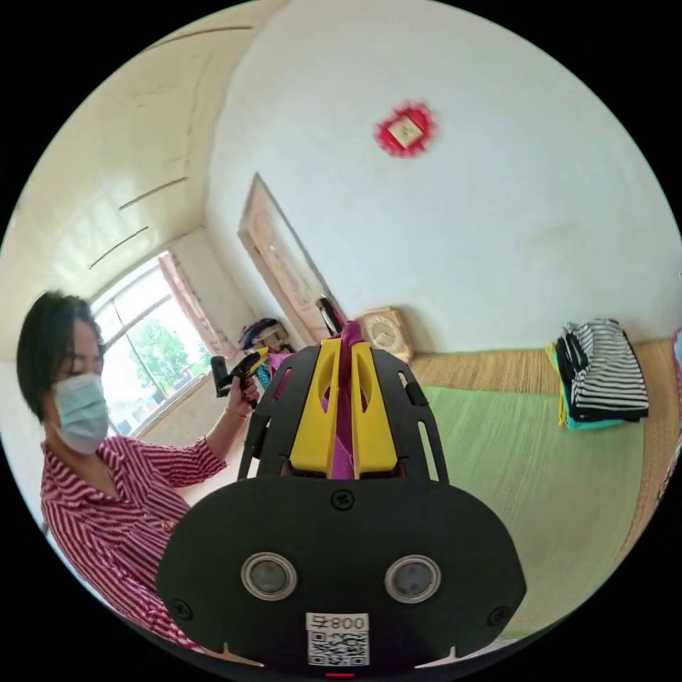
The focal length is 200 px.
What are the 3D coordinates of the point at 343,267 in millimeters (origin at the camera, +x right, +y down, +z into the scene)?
(29, -489, 1177)

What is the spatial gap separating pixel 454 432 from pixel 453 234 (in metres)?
0.757

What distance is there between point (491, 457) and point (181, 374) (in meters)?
3.269

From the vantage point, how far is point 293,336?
7.541ft

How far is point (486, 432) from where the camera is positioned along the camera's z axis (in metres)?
0.524

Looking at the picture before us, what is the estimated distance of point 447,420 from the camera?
66.3 centimetres

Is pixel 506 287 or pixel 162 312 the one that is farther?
pixel 162 312

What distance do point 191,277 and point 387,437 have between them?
320.8 centimetres

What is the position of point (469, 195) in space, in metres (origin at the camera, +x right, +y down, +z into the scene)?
(0.473, -0.547, 0.506)

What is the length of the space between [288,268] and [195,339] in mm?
1885

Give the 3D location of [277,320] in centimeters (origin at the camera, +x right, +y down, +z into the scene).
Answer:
(-74.6, -32.5, 234.5)

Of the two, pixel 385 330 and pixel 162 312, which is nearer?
pixel 385 330

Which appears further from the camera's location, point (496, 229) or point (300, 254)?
point (300, 254)

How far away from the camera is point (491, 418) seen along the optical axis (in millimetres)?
551

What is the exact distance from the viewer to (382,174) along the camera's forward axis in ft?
2.168

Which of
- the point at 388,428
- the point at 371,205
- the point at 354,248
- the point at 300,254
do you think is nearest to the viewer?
the point at 388,428

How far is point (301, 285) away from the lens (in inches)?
65.18

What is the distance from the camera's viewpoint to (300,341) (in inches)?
89.08

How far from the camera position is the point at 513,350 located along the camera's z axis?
70.5 centimetres

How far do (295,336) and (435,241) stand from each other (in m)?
1.828

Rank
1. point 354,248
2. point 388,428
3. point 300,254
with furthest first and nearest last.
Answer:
point 300,254 → point 354,248 → point 388,428

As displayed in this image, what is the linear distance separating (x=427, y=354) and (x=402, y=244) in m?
0.625

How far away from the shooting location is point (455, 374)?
84.0cm
